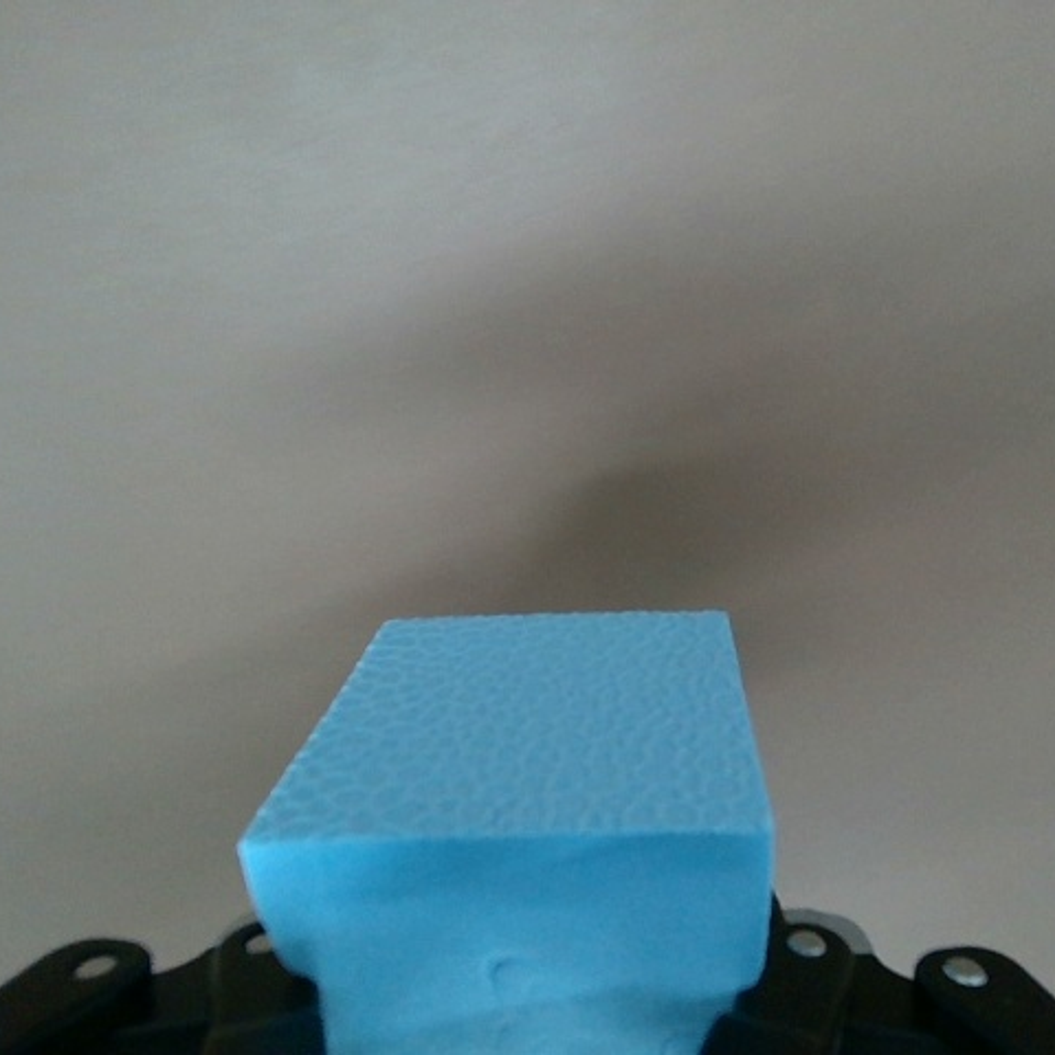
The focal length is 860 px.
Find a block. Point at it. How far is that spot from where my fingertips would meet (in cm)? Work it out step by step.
Where the fingertips would meet: at (562, 859), depth ≈ 16.4 cm
Block: at (508, 856), depth ≈ 9.7 cm
Forward = object depth − fingertip depth = 9.7 − 16.4 = -6.7 cm
Right of the fingertips ≈ -0.2 cm
Down from the fingertips ≈ -2.6 cm
Total distance = √(forward² + right² + down²) = √((-6.7)² + (-0.2)² + (-2.6)²) = 7.2 cm
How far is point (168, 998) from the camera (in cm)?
10.8
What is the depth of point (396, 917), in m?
0.100
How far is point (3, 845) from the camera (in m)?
0.294
